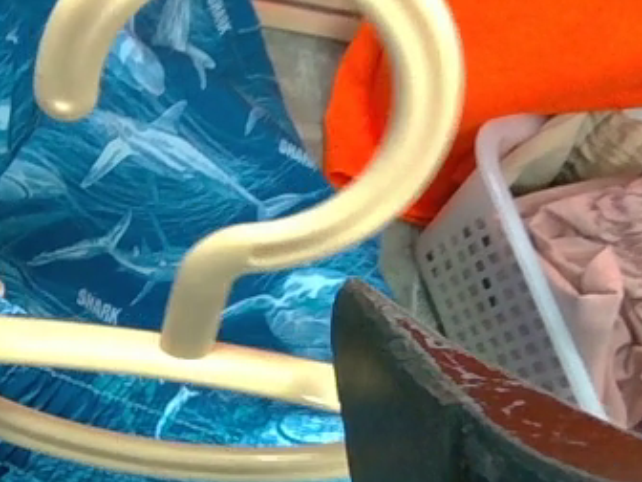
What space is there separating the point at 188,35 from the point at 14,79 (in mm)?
102

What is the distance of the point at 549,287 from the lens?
45.0 centimetres

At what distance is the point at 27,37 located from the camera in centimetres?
40.5

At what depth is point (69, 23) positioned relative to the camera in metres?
0.120

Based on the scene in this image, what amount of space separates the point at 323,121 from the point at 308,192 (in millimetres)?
114

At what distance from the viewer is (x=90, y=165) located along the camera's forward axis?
38.6 centimetres

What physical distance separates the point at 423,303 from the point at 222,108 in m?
0.192

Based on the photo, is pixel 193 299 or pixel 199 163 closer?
pixel 193 299

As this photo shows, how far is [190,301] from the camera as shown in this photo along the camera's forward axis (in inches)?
6.04

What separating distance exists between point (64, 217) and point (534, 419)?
1.064ft

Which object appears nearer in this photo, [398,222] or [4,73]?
[4,73]

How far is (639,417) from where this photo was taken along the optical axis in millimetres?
496

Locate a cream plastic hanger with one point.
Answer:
(369, 0)

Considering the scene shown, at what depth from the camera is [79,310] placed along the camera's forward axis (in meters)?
0.370

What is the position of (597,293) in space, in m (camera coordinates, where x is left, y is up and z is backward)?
(-0.135, -0.025, -0.442)

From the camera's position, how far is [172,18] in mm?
442

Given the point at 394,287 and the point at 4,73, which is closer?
the point at 4,73

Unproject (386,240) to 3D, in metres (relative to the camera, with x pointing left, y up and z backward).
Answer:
(-0.040, 0.001, -0.547)
